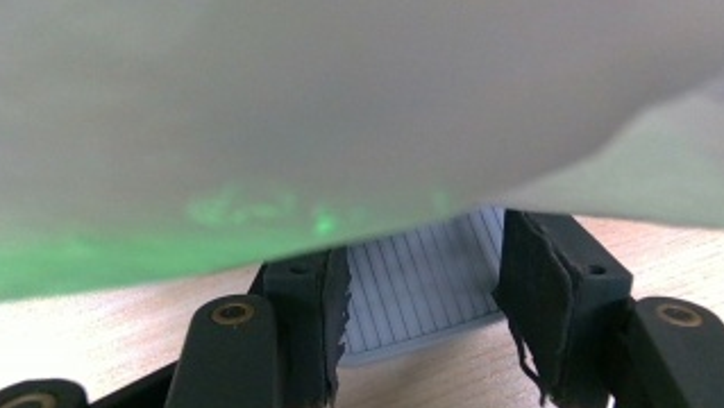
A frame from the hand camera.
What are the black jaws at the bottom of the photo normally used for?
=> Gripping and holding objects
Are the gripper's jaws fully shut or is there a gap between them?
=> There is a gap between the jaws.
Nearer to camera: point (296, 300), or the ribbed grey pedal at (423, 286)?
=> Point (296, 300)
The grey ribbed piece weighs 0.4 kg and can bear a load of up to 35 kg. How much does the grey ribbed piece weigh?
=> 0.4 kg
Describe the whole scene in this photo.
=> Two black gripper jaws with worn, ragged inner pads reach in from the bottom, with a grey ribbed piece visible between them. A pale wood-grain surface lies below. A large, blurry grey-white shape with a green tint along its lower left fills the top of the view.
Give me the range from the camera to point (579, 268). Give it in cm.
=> 7.2 cm
